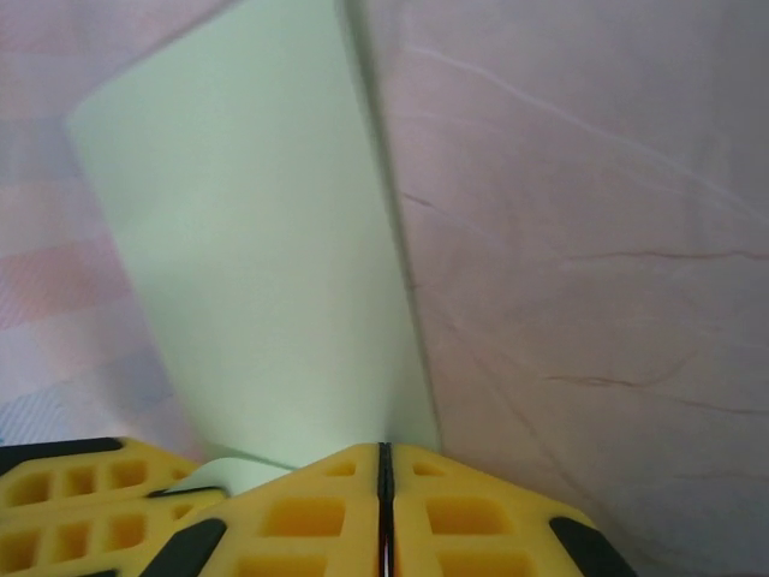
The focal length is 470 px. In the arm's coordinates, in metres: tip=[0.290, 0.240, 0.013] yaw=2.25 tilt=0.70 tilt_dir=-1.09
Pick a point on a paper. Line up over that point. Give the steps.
Paper: pixel (228, 156)
Spot straight below the gripper: (394, 462)
Offset right in the image ≈ -0.045 m
Offset up in the image ≈ 0.058 m
Image right, in the arm's axes = (cos(yaw), sin(yaw)) = (cos(2.25), sin(2.25)) = (-0.628, 0.778)
Image up, in the arm's axes = (-sin(yaw), cos(yaw)) = (-0.778, -0.628)
Move = offset right × image right + offset up × image up = -0.045 × (-0.628, 0.778) + 0.058 × (-0.778, -0.628) = (-0.017, -0.071) m
Target = tip + move = (0.290, 0.240) + (-0.017, -0.071) = (0.273, 0.169) m
Distance to move = √((-0.017)² + (-0.071)²) = 0.073 m
Already lined up (within 0.02 m)? 0.073 ≥ 0.02, so no
